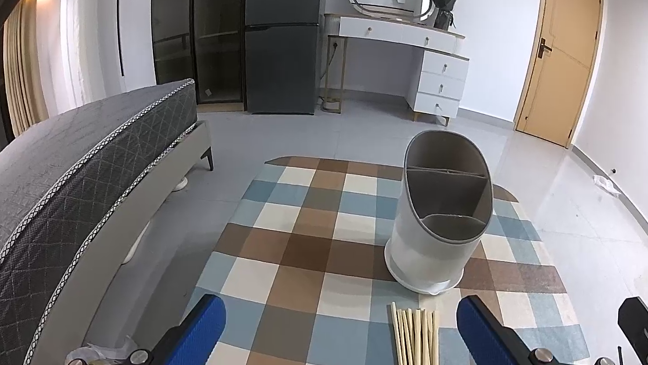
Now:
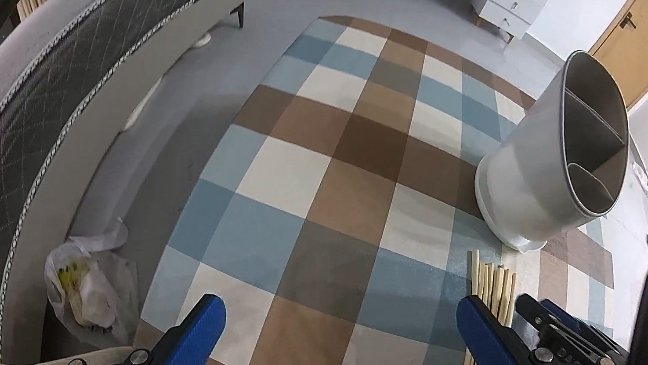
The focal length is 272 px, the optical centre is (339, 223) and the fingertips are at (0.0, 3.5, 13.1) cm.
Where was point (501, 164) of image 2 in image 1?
[394, 237]
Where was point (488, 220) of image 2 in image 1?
[398, 280]
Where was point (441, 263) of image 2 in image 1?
[365, 316]
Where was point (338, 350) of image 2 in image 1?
out of view
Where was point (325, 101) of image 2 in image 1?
[272, 228]
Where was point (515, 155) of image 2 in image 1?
[397, 228]
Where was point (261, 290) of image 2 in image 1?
[239, 349]
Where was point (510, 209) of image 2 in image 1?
[408, 266]
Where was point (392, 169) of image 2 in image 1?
[321, 265]
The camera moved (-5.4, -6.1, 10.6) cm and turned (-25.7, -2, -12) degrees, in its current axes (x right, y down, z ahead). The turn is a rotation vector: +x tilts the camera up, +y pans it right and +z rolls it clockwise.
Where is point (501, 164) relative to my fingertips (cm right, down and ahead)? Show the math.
Same point in image 1: (394, 237)
Lens distortion: too large to triangulate
Depth ≈ 20.6 cm
Right of the camera ≈ 14.3 cm
Down from the camera ≈ -5.2 cm
Offset = (right, down, depth) - fingertips = (14.3, -5.2, 20.6) - (0.0, 3.5, 13.1) = (14.3, -8.7, 7.5) cm
Between the fingers? no
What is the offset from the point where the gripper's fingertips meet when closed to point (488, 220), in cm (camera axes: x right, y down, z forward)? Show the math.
Same point in image 1: (398, 280)
Lens distortion: too large to triangulate
Depth ≈ 22.9 cm
Right of the camera ≈ 14.0 cm
Down from the camera ≈ -0.3 cm
Offset = (right, down, depth) - fingertips = (14.0, -0.3, 22.9) - (0.0, 3.5, 13.1) = (14.0, -3.8, 9.8) cm
Between the fingers? no
